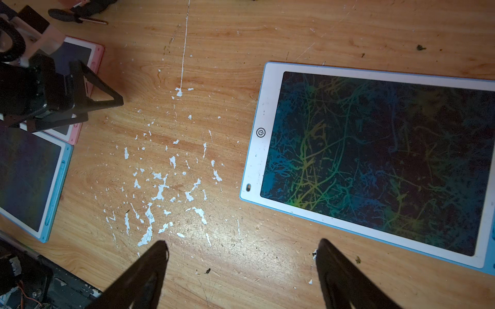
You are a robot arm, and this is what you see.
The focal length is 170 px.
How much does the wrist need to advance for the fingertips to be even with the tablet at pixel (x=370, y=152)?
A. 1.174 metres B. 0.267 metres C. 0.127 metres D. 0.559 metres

C

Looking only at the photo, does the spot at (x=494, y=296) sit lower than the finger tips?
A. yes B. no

A

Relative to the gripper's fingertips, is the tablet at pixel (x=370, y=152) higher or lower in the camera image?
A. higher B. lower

A

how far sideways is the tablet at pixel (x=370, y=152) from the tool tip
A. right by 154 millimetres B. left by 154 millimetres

A

